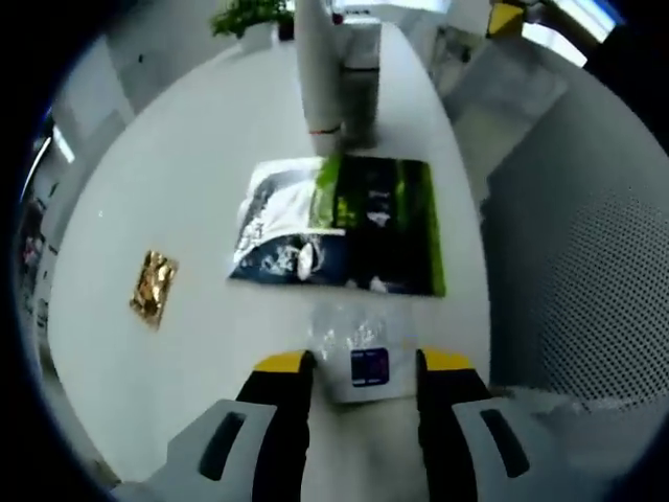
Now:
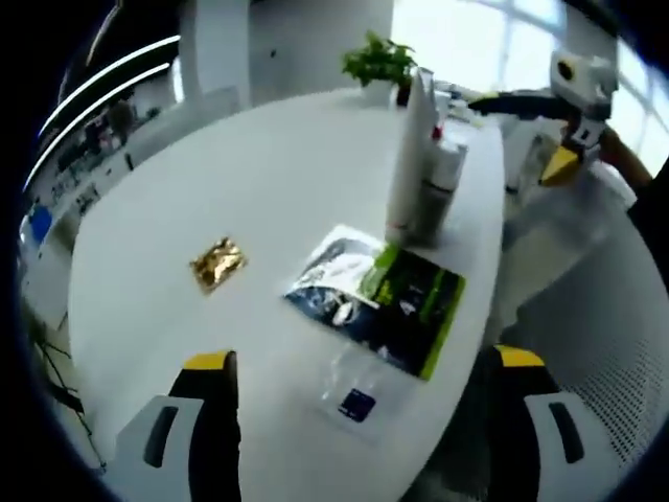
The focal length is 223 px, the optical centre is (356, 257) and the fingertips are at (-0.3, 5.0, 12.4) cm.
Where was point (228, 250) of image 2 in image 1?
[155, 263]
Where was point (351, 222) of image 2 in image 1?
[271, 156]
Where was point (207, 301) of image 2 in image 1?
[158, 332]
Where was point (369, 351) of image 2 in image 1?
[360, 291]
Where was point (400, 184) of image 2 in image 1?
[314, 83]
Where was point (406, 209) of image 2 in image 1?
[330, 110]
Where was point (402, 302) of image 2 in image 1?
[371, 214]
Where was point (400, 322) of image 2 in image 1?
[379, 238]
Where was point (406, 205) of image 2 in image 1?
[328, 106]
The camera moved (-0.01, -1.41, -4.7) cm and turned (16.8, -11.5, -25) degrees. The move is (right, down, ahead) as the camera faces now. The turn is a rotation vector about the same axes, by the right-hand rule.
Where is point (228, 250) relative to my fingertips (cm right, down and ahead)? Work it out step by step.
Same point in image 1: (155, 263)
Lens distortion: too large to triangulate
Depth by eye ≈ 23.6 cm
Right of the camera ≈ -15.4 cm
Down from the camera ≈ -0.8 cm
From the fingertips = (right, down, depth) - fingertips = (-15.4, -0.8, 23.6) - (-0.3, 5.0, 12.4) = (-15.1, -5.8, 11.2) cm
Between the fingers? no
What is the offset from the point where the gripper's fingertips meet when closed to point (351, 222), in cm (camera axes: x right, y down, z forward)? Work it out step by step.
Same point in image 1: (271, 156)
Lens distortion: too large to triangulate
Depth by eye ≈ 27.4 cm
Right of the camera = (x - centre x) × depth / focal length = (351 - 356) × 27.4 / 223 = -0.6 cm
Down from the camera = (y - centre y) × depth / focal length = (222 - 257) × 27.4 / 223 = -4.3 cm
From the fingertips = (right, down, depth) - fingertips = (-0.6, -4.3, 27.4) - (-0.3, 5.0, 12.4) = (-0.3, -9.3, 15.0) cm
Between the fingers? no
